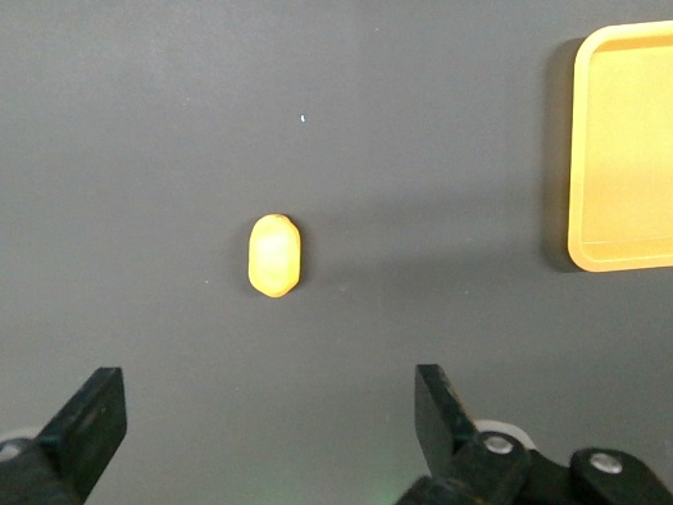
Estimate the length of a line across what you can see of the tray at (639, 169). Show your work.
Real size ≈ 26.0 cm
Edges: (638, 24), (638, 268)
Size in pixels = 268 - 24 = 244 px
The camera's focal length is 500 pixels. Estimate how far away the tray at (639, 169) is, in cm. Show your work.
Distance = focal length × real size / size in pixels = 500 × 26.0 / 244 = 53.3 cm
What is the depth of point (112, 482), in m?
0.65
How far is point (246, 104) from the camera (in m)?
0.54
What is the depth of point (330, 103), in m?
0.54
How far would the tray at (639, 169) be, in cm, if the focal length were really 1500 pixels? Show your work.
Distance = focal length × real size / size in pixels = 1500 × 26.0 / 244 = 159.8 cm
